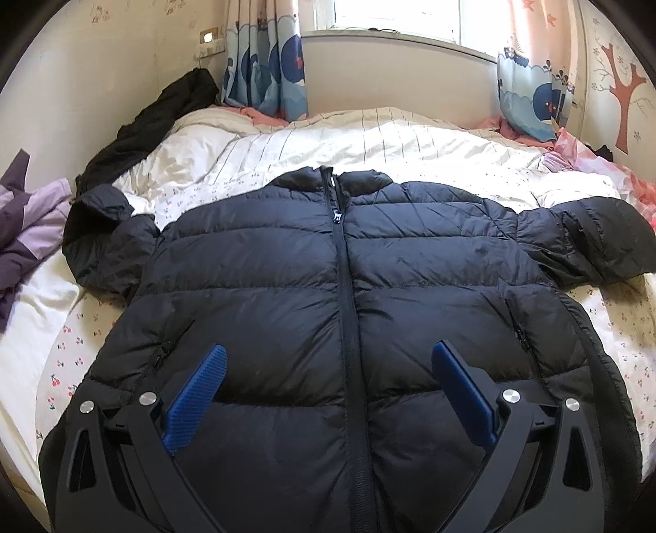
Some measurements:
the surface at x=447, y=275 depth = 20 cm
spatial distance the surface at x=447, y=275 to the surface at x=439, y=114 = 95 cm
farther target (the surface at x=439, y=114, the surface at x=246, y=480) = the surface at x=439, y=114
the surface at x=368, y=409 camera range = 13 cm
